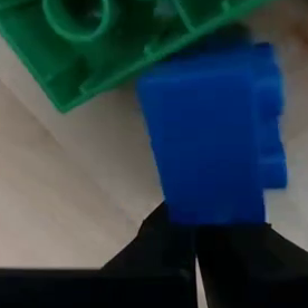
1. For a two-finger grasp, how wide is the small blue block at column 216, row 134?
2.6 centimeters
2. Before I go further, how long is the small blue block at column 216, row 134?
4.0 centimeters
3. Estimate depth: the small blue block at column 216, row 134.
7.2 centimeters
